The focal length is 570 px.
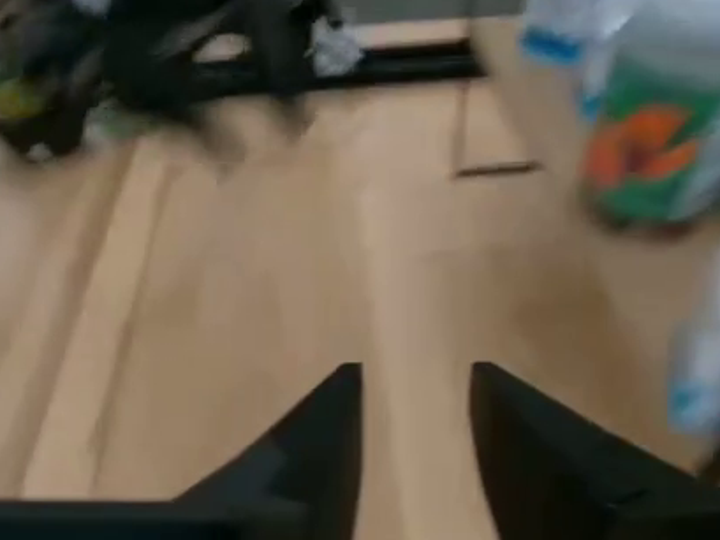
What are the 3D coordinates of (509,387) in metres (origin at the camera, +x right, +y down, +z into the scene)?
(0.024, 0.019, 0.092)

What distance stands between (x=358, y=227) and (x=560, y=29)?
0.730 ft

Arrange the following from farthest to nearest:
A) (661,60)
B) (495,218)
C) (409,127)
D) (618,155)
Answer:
(409,127)
(495,218)
(618,155)
(661,60)

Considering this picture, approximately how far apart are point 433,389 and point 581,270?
0.564 ft

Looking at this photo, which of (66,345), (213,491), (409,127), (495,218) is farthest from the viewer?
(409,127)

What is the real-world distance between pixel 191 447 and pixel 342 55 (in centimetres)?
52.5

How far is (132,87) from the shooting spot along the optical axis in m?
0.298

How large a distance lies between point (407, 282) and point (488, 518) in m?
0.195

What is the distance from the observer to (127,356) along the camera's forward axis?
0.419 meters

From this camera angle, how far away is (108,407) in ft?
1.273

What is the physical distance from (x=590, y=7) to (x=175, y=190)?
15.53 inches

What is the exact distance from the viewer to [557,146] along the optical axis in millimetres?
334

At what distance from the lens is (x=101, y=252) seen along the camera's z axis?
50.2 cm

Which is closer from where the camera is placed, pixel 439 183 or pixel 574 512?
pixel 574 512

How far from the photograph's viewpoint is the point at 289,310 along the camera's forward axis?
17.54 inches

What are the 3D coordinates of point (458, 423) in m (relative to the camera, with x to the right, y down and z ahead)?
(0.064, 0.100, 0.369)

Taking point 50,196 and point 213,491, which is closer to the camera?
point 213,491

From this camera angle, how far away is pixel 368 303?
447 millimetres

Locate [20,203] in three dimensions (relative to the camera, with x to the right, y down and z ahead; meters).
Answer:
(-0.335, -0.066, 0.560)

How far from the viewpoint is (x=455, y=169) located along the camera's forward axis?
1.866ft

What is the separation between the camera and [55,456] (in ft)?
1.189

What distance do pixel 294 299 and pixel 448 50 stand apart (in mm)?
437

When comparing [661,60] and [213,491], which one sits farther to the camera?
[661,60]
